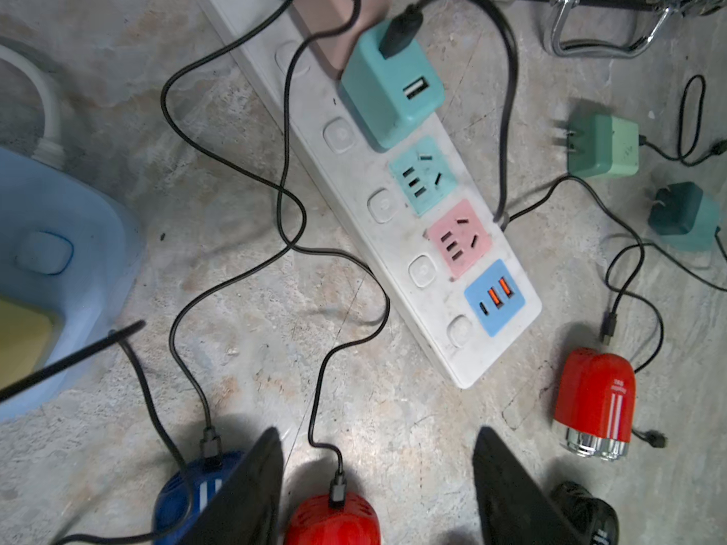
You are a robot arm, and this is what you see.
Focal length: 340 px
Question: Tell me if the plug located at (393, 91) would slide into a 3 cm opening without touching the sides. Format: JSON
Answer: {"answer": false}

Question: Where along the depth axis is the plug located at (393, 91), counting from the camera, in centimeters? Format: JSON
Answer: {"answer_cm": 14.4}

